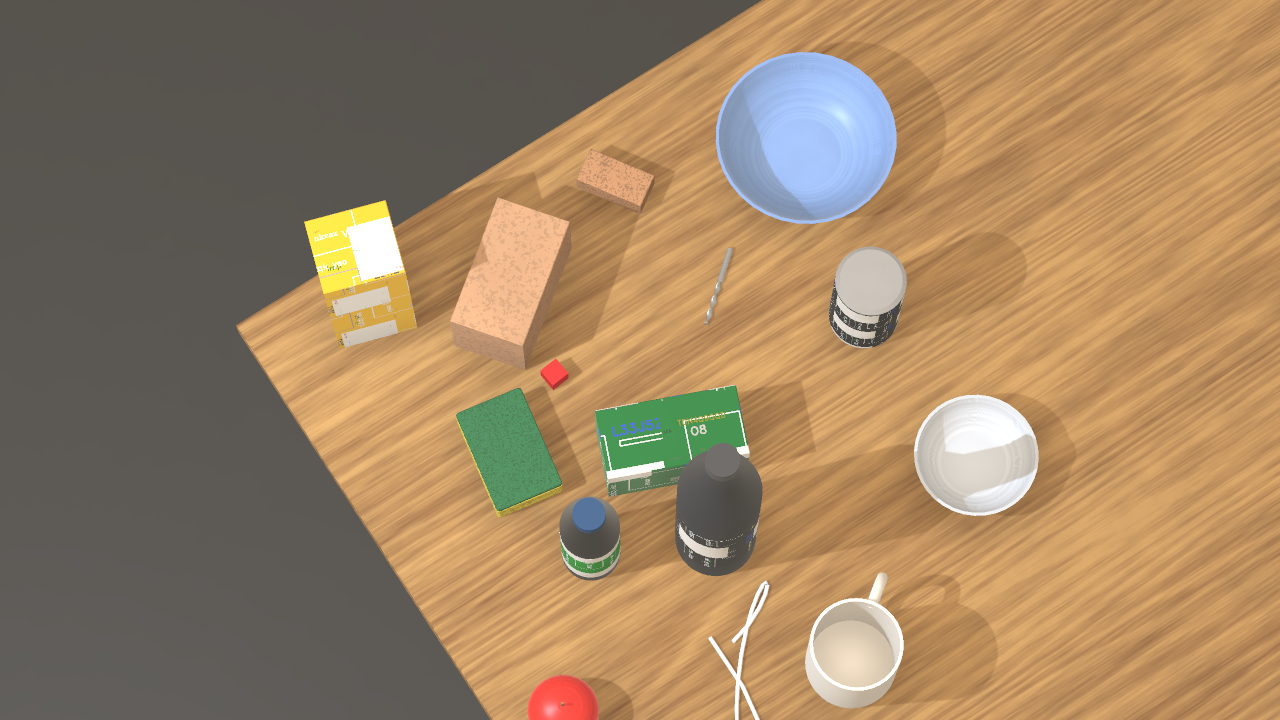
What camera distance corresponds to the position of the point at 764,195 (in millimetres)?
3494

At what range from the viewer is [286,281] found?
4446 mm

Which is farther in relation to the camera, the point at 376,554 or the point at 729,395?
the point at 376,554

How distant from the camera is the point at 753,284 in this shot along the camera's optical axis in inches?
137.31

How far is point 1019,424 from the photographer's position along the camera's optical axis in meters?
3.42

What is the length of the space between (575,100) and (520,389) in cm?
113.6

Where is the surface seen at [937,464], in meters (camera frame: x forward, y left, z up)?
(3.435, -0.279, -0.098)

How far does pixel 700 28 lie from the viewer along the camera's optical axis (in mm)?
4533

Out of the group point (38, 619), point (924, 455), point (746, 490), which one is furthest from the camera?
point (38, 619)

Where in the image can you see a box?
(511,283)

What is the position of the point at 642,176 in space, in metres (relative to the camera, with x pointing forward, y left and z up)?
(3.488, -0.002, 0.175)

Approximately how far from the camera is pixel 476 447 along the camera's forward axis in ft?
11.20

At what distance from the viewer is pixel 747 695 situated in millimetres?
3379

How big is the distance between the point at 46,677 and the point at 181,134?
0.69m

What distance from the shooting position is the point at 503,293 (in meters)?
3.40

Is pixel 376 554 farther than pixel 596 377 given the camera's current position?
Yes

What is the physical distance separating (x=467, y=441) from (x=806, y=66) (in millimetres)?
489

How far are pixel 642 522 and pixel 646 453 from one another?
88mm
